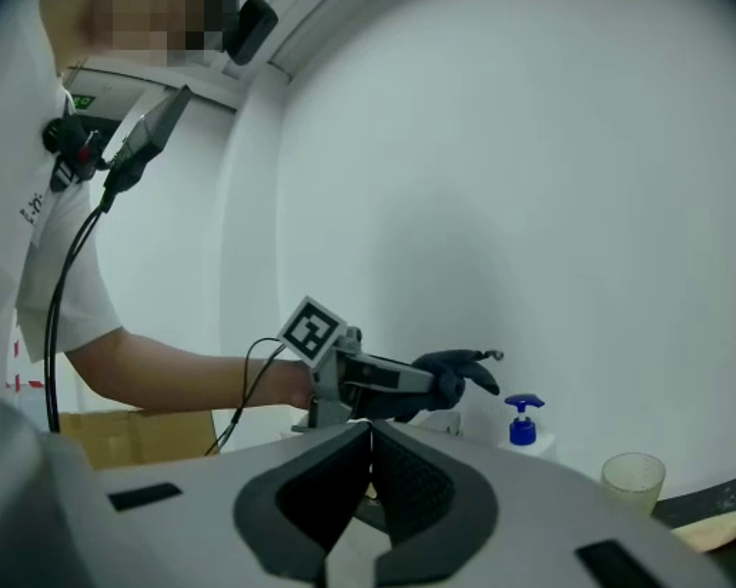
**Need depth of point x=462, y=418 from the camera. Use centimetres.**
30.2 centimetres

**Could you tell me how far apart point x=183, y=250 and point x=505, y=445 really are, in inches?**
50.7 inches

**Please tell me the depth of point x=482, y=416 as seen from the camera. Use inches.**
11.2 inches

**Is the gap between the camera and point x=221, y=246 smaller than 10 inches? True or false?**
false

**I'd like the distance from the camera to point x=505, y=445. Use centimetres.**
18.8 centimetres

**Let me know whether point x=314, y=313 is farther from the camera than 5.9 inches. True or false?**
true

